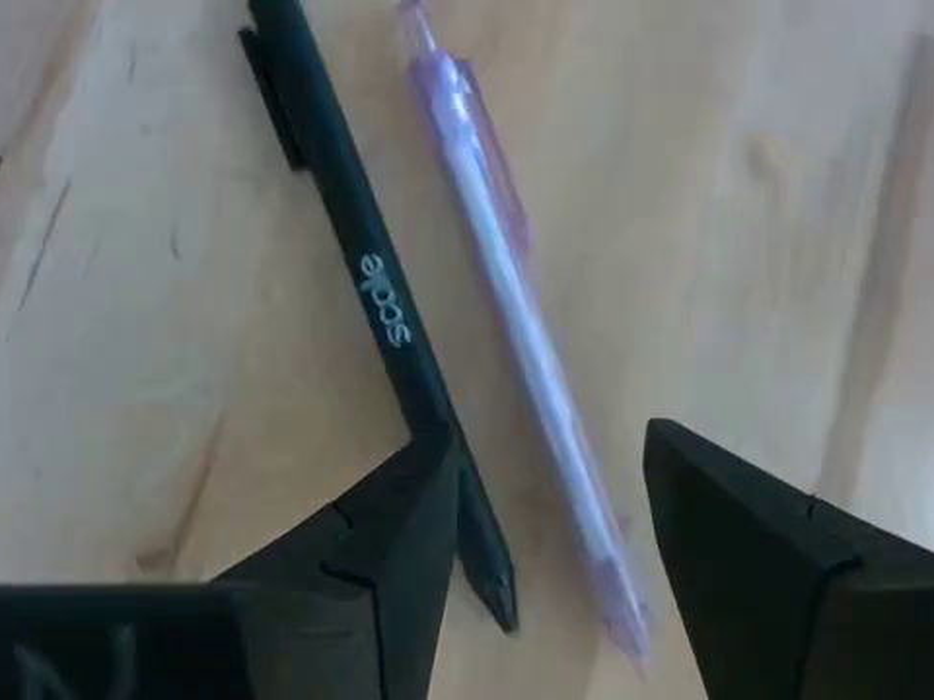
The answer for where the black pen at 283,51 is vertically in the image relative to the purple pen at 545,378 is up.
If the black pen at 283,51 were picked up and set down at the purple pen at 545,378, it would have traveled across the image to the right.
